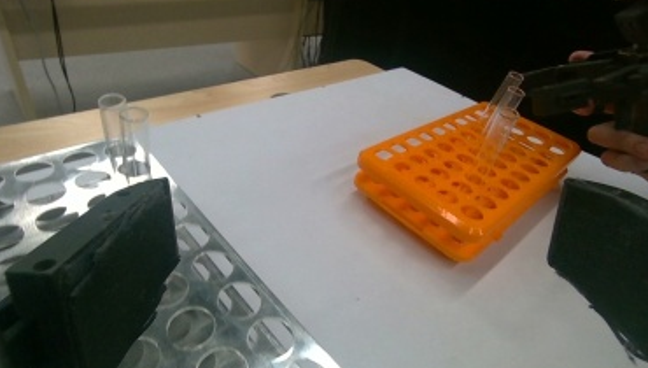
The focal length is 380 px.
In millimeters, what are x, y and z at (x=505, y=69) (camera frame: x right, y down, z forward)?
(539, -341, 1126)

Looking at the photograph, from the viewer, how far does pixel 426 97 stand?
58.5cm

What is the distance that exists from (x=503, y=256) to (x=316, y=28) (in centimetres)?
175.8

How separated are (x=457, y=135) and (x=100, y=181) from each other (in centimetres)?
32.0

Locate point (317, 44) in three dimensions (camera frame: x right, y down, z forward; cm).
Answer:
(-3.0, -68.9, 187.8)

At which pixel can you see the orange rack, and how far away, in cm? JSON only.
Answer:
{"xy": [466, 179], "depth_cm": 32.5}

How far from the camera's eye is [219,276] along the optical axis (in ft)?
0.583

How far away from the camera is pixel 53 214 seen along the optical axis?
0.191 meters

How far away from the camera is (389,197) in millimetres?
333

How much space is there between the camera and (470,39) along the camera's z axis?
1.191 meters

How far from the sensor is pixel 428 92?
60.1cm

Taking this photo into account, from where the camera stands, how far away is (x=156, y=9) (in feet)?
4.678

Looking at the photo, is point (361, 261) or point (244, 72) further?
point (244, 72)

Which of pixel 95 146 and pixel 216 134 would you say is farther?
pixel 216 134

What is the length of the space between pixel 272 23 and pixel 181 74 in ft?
2.133

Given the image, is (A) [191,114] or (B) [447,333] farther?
(A) [191,114]

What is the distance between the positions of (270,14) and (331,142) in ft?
4.963

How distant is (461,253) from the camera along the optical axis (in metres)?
0.293
